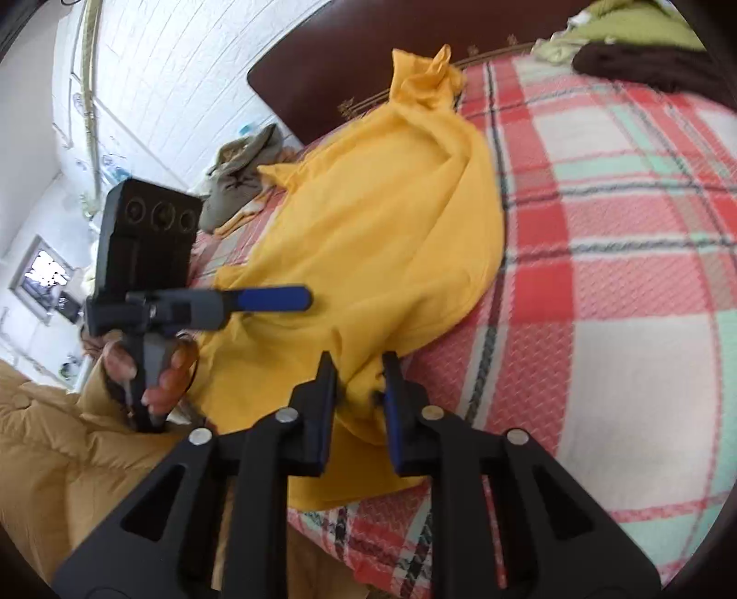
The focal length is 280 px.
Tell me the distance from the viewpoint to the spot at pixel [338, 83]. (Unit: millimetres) About 458 millimetres from the camera.
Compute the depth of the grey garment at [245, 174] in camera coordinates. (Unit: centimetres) Depth: 46.6 centimetres.
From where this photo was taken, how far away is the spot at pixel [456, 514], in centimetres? It's about 4.4 centimetres away.
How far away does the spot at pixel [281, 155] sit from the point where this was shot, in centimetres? Roughly 50.8 centimetres from the viewpoint.
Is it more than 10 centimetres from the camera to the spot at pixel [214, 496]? No
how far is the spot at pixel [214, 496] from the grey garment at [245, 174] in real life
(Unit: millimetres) Around 528 millimetres.
